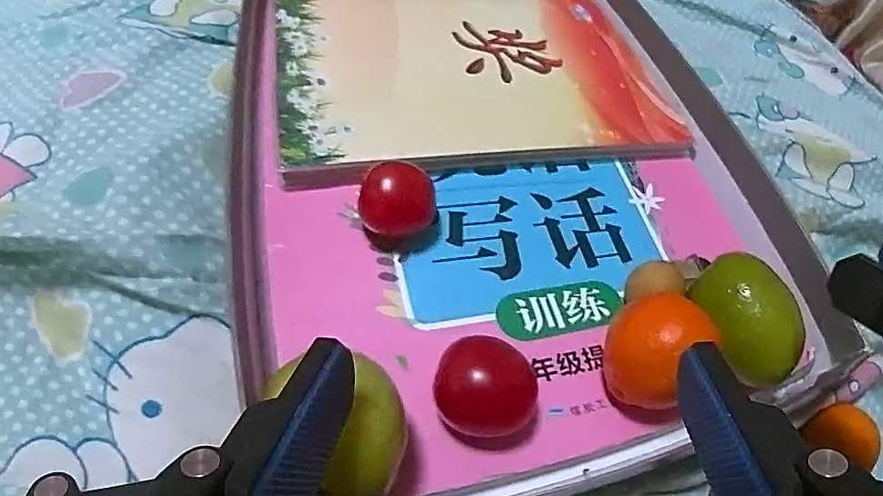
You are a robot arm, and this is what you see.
To get the green fruit at (747, 300) out of the picture by the shortest sideways route, do I slide it left or right? Right
To get the green fruit at (747, 300) more centred, should the arm rotate the camera a bit left? No
